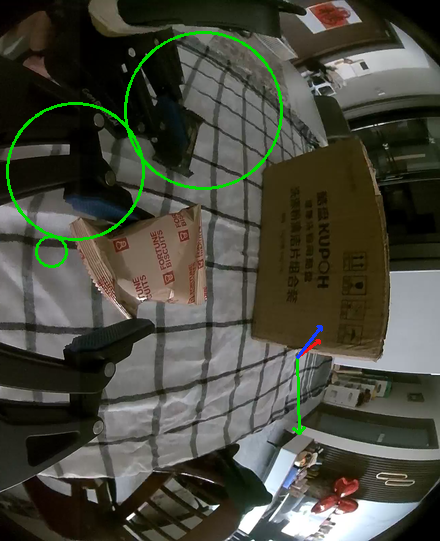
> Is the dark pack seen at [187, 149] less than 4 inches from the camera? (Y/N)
N
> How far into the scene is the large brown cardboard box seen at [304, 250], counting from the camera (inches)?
7.7 inches
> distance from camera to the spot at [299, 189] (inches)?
8.2 inches
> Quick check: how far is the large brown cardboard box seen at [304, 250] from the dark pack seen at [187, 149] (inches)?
5.8 inches
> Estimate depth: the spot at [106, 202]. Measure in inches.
2.9 inches
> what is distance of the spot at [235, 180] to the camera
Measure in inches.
9.1 inches
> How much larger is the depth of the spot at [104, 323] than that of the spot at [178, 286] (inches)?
1.1 inches
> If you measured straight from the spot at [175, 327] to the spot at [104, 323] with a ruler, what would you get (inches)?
2.4 inches
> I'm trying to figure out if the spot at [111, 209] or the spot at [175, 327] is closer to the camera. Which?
The spot at [111, 209]
